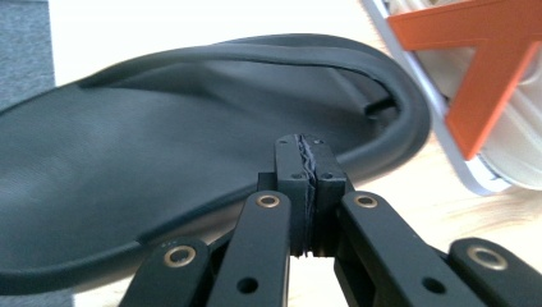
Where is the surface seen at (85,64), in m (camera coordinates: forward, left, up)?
(0.162, 0.110, 0.052)

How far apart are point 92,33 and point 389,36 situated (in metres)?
0.239

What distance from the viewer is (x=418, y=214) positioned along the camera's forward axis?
7.87 inches

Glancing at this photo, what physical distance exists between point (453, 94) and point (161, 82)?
227 mm

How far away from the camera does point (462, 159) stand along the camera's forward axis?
0.221 metres

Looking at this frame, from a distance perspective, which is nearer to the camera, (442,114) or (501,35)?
(501,35)

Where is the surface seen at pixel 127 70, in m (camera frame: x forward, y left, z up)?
(0.163, 0.085, 0.049)

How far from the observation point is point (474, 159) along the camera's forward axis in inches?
8.87

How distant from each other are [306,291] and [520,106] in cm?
19.9

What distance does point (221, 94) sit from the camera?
17.9 centimetres

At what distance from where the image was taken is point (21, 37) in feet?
2.859

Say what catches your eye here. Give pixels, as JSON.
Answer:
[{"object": "black slipper", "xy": [192, 159]}]

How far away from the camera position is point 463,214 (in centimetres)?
21.4

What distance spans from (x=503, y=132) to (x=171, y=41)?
0.251 meters

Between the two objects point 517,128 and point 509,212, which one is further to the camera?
point 509,212

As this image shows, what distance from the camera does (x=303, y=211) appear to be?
0.082 m

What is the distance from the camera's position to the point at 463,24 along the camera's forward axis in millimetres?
200

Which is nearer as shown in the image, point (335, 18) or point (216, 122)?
point (216, 122)
